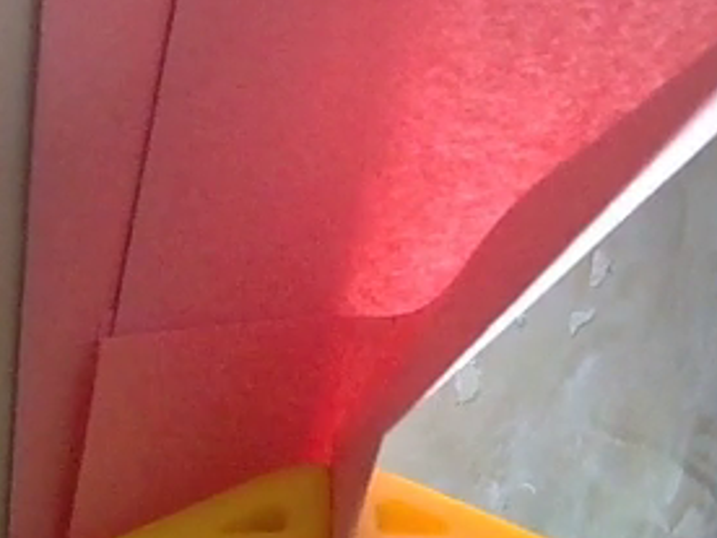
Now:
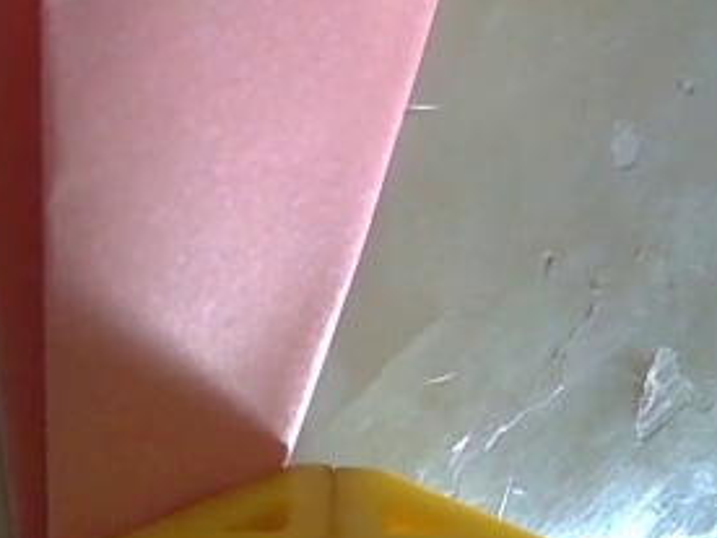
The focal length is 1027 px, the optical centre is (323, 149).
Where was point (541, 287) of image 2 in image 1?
hidden
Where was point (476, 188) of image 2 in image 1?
hidden
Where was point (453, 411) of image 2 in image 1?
out of view
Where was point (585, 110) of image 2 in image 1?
hidden
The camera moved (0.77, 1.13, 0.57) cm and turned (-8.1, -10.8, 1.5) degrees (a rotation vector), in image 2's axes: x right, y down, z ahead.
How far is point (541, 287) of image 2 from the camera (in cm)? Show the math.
Match in image 1: hidden, so can't triangulate
Estimated depth ≈ 12.0 cm
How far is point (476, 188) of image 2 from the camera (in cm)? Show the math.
Match in image 1: hidden, so can't triangulate
Estimated depth ≈ 10.7 cm
